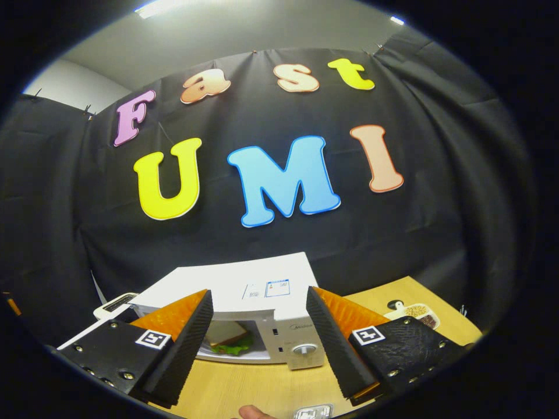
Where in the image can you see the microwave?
(239,288)

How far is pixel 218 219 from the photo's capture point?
21.94 inches

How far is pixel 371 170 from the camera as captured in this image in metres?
0.588

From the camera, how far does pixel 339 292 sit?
572 mm

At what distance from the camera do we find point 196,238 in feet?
1.808

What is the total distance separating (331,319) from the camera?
0.094 meters

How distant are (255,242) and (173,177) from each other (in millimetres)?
373

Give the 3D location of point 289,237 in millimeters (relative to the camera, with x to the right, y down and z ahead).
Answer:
(32, 96, 568)

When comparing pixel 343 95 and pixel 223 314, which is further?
pixel 343 95

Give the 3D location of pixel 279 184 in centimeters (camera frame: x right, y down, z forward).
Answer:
(0.0, -8.6, 57.0)

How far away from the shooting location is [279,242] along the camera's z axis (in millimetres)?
566

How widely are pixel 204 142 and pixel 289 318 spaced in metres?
0.611

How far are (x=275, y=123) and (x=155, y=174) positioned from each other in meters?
0.467

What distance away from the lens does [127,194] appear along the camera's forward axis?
1.762 feet

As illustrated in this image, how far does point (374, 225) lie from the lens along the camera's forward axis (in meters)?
0.582

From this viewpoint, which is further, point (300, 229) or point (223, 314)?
point (300, 229)

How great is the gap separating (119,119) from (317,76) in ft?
3.062

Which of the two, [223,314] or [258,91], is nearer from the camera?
[223,314]
